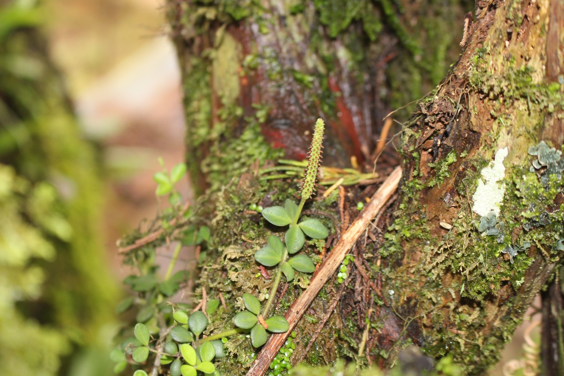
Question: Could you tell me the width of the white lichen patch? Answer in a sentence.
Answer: The breadth of the white lichen patch is about 1 centimeter.

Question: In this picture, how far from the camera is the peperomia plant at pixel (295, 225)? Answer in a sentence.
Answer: The camera's distance to the peperomia plant at pixel (295, 225) comes out to 20 centimeters.

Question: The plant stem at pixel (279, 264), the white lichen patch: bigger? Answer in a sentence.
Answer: If the plant stem at pixel (279, 264) and the white lichen patch were placed side by side, the bigger would be the plant stem.

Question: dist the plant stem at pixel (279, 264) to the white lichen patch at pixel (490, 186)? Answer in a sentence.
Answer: The distance of the plant stem at pixel (279, 264) from the white lichen patch at pixel (490, 186) is about 8 centimeters.

